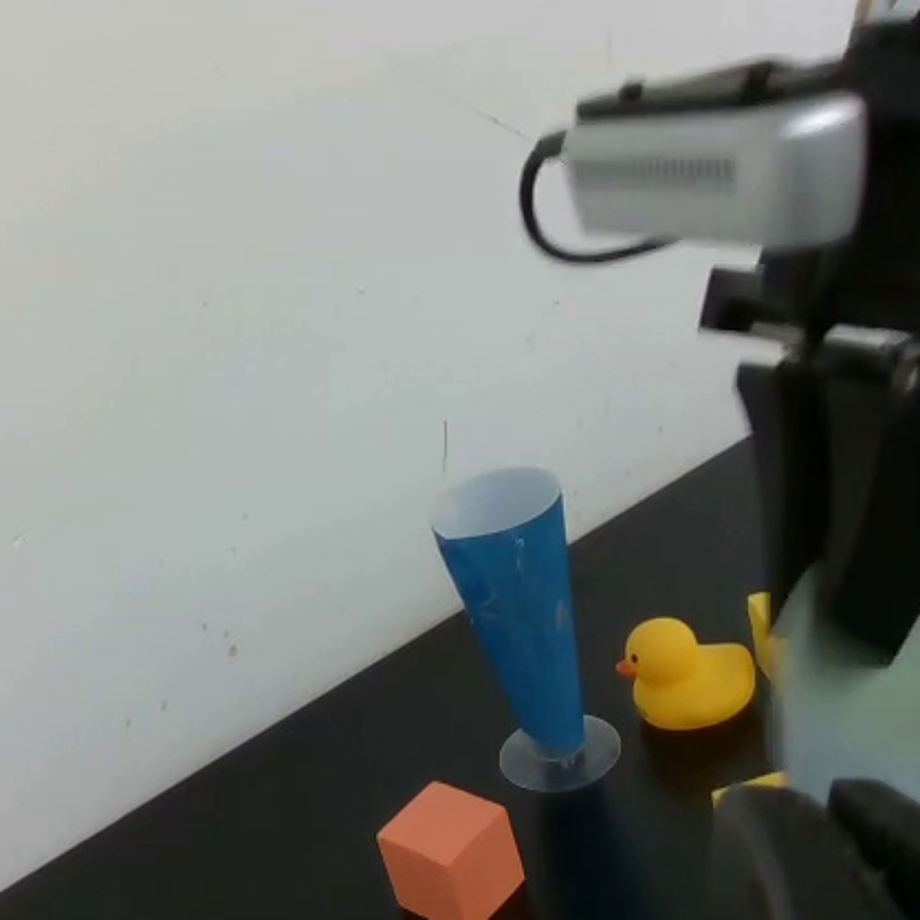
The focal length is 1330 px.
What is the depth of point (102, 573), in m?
0.629
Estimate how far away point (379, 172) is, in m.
0.660
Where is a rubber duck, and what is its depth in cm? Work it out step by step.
Location: (685, 674)
Edges: (627, 658), (747, 706)
Size in the image = sqrt((747 - 627)**2 + (706 - 658)**2) = 129 px
Real size ~ 5.4 cm
Depth = focal length * real size / size in the image = 1330 * 5.4 / 129 = 55.7 cm
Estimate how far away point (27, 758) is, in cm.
63.0
